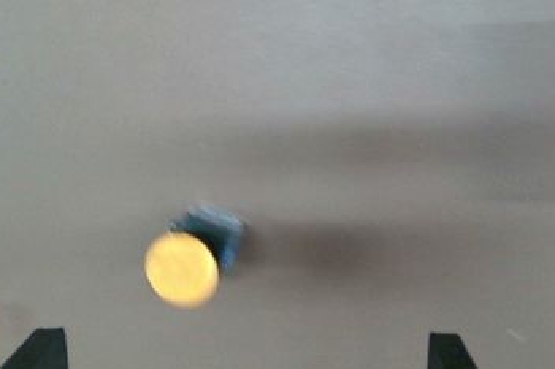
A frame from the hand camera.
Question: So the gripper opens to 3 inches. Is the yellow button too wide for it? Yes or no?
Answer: No

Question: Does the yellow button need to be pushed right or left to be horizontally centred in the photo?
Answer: Right

